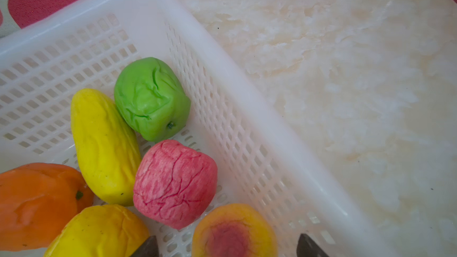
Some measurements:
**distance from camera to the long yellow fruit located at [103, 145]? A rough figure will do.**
The depth is 16 cm.

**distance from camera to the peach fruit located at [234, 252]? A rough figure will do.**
The depth is 11 cm.

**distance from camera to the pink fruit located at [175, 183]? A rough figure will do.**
The depth is 13 cm.

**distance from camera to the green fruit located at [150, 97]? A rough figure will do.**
The depth is 16 cm.

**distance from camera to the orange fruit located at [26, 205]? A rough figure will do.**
The depth is 14 cm.

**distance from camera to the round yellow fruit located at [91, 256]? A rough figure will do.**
The depth is 11 cm.

